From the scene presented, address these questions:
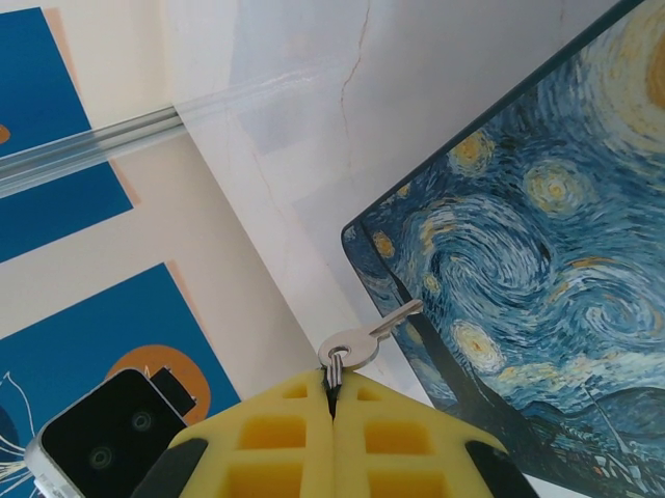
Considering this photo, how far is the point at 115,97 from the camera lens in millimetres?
627

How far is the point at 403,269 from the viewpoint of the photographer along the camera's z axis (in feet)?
0.563

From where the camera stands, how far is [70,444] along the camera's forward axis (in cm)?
14.8

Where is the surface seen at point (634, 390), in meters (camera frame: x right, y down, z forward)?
(0.079, 0.037, 0.105)

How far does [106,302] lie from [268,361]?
0.897 feet

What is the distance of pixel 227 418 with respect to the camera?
0.230 ft

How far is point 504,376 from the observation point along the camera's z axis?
148mm

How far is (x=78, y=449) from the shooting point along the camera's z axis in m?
0.148

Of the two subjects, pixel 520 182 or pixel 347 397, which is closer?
pixel 347 397

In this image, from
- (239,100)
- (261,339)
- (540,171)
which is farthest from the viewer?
(261,339)

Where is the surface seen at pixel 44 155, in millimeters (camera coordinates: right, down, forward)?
(-459, -151, 648)

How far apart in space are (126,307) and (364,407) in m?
0.662

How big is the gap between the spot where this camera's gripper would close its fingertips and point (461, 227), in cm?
6.8

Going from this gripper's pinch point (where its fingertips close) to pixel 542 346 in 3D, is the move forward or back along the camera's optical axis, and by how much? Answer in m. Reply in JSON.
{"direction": "forward", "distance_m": 0.031}

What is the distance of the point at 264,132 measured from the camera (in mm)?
417

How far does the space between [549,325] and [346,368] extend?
67 mm

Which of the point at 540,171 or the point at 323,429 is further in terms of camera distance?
the point at 540,171

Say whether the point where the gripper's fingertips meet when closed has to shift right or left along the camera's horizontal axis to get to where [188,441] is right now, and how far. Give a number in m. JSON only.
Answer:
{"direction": "left", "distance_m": 0.023}

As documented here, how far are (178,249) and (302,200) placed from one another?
36.5 cm

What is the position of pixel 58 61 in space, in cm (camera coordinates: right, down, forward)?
(-34.9, -24.1, 51.9)

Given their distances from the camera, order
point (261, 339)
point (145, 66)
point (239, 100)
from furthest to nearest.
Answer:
1. point (261, 339)
2. point (145, 66)
3. point (239, 100)

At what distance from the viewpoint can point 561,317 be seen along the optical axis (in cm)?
11.4

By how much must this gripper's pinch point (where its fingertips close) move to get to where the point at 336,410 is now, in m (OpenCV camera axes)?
(0.000, -0.005, -0.021)

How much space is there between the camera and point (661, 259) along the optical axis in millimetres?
85

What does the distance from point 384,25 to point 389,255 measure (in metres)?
0.132

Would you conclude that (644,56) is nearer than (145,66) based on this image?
Yes
